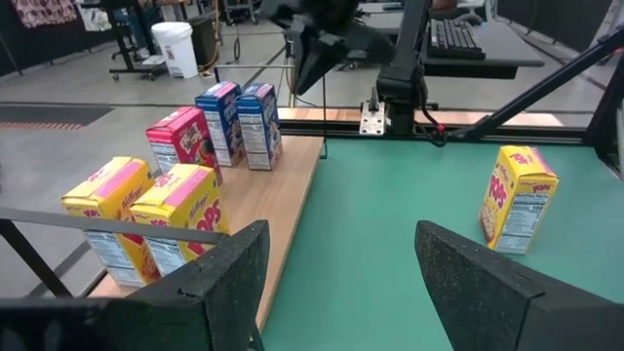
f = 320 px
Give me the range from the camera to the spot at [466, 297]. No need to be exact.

0.08 m

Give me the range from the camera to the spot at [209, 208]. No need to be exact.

0.31 m

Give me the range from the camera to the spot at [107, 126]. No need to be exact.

2.81 m

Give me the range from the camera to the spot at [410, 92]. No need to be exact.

0.58 m

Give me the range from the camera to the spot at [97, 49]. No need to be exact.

5.12 m

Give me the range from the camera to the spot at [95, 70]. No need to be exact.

4.24 m

